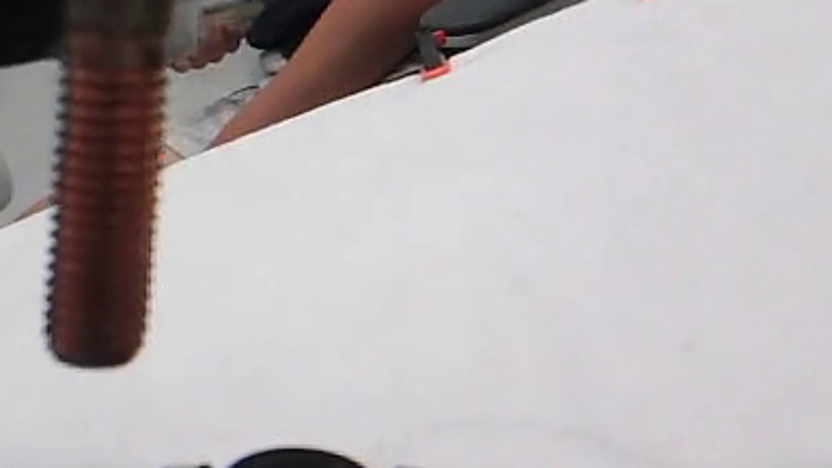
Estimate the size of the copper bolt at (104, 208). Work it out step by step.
Physical span ~ 2.9 cm
Endpoints: (92, 368), (118, 34)
Span in the image = sqrt((118 - 92)**2 + (368 - 34)**2) = 335 px
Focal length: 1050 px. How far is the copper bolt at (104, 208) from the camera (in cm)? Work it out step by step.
Depth = focal length * physical span / span in the image = 1050 * 2.9 / 335 = 9.1 cm
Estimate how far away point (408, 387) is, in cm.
41.6
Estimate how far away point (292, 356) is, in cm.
45.8
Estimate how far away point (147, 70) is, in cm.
8.7
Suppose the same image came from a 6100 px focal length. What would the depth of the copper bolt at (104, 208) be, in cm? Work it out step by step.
Depth = focal length * physical span / span in the image = 6100 * 2.9 / 335 = 52.8 cm
